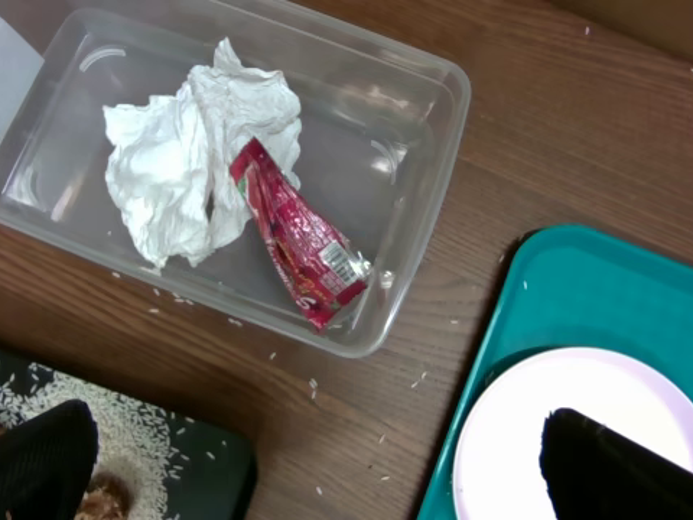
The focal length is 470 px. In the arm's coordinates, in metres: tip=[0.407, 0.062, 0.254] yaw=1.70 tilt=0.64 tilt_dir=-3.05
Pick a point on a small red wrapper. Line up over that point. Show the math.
Small red wrapper: at (324, 272)
Where the gripper would land: (309, 371)
Gap right in the picture ≈ 0.009 m
Gap up in the picture ≈ 0.071 m
Picture right, in the arm's axes = (cos(yaw), sin(yaw)) = (cos(1.70), sin(1.70)) = (-0.129, 0.992)
Picture up, in the arm's axes = (-sin(yaw), cos(yaw)) = (-0.992, -0.129)
Move = gap right × picture right + gap up × picture up = 0.009 × (-0.129, 0.992) + 0.071 × (-0.992, -0.129) = (-0.072, 0.000) m
Goal = tip + move = (0.407, 0.062) + (-0.072, 0.000) = (0.335, 0.062) m
Distance to move = √((-0.072)² + 0.000²) = 0.072 m
Lined up before moving (within 0.02 m)? 0.072 ≥ 0.02, so no
